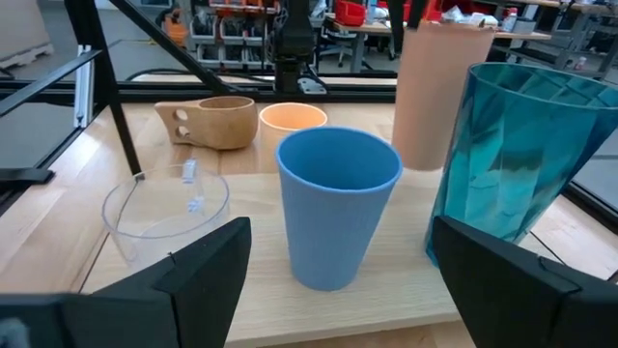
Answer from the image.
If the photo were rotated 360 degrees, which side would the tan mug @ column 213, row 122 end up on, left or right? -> left
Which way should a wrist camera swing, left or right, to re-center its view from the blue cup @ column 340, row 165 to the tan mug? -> left
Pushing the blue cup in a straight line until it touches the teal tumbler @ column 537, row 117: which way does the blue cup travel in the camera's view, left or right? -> right
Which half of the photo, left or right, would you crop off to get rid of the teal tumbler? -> right
